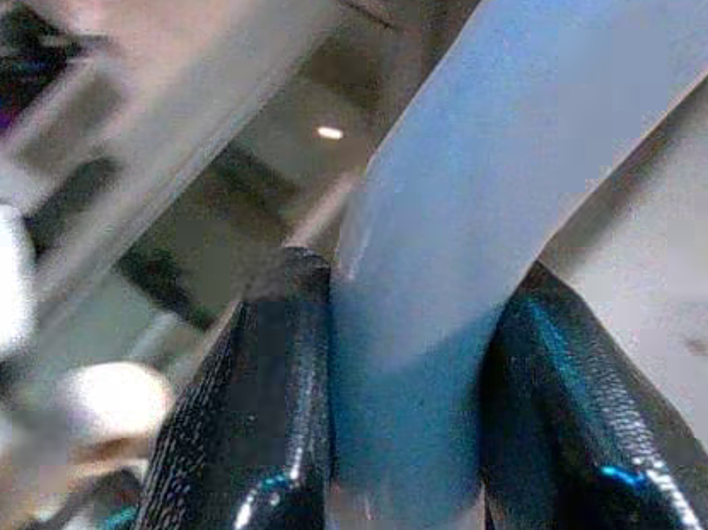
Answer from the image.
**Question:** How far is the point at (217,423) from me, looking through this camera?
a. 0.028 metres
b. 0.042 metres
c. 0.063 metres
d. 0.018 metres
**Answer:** c.

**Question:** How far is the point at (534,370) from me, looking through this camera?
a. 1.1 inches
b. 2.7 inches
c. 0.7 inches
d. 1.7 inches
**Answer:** b.

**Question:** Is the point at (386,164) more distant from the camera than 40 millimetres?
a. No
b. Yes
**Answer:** b.

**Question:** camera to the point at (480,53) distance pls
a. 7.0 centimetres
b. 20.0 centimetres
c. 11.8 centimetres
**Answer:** a.

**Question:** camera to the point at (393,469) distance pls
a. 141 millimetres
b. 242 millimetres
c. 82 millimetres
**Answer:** c.

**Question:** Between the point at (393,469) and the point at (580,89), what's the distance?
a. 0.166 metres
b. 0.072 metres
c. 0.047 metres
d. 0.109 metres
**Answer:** c.

